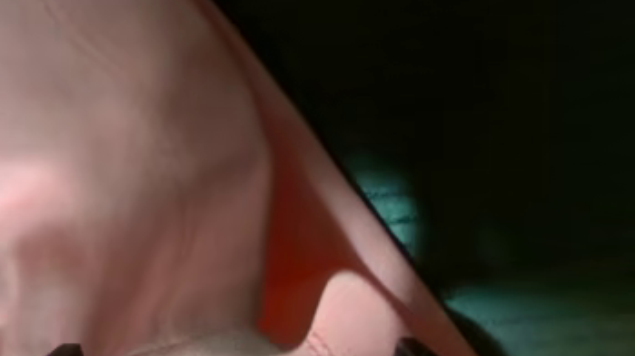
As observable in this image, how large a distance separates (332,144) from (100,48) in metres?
0.038

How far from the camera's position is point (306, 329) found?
0.103 m

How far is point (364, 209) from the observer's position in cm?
9.5

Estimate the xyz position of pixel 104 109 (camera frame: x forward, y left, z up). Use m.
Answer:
(0.088, 0.033, 0.011)

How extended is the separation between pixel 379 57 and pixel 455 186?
2.4 centimetres

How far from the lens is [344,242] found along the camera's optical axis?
0.096 m

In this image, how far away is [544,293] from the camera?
3.98 inches

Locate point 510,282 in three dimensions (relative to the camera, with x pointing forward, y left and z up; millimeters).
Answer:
(101, -31, -17)

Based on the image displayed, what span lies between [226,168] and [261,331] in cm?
3.1

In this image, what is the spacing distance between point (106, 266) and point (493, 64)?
0.227 ft

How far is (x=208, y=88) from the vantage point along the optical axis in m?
0.086

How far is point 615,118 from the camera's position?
0.289 feet

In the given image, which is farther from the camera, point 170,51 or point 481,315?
point 481,315

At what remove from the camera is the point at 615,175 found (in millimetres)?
92

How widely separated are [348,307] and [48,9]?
6.7 centimetres

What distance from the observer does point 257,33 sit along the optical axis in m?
0.089

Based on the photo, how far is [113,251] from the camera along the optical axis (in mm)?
97

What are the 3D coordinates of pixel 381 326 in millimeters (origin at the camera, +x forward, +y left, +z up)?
(101, -10, -25)
